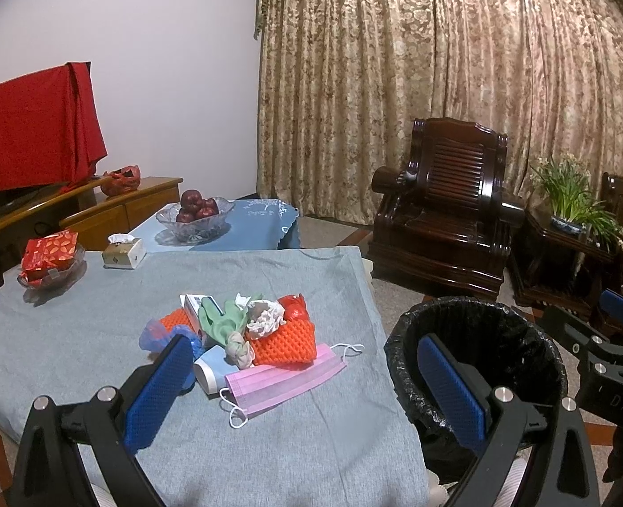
The small white carton seen at [197, 304] and the blue plastic bag seen at [157, 333] are 132 millimetres apart.
Of the spot at [228, 185] and the pink face mask seen at [281, 378], nearest the camera position is the pink face mask seen at [281, 378].
Between the blue plastic bag seen at [157, 333] and the small white carton seen at [197, 304], the one that lies farther from the camera is the small white carton.
Between the grey-covered bench seen at [81, 349] and the pink face mask seen at [281, 378], the distance is 404 millimetres.
Given the green rubber glove seen at [223, 322] and the spot at [253, 159], the farther one from the lens is the spot at [253, 159].
From the viewpoint, the spot at [299, 110] is farther than the spot at [462, 265] by approximately 1009 millimetres.
Comparing the spot at [282, 57] with the grey-covered bench seen at [81, 349], the object at greater depth is the spot at [282, 57].
Relative to the camera, the spot at [472, 303] sits at a depth of 482 millimetres.
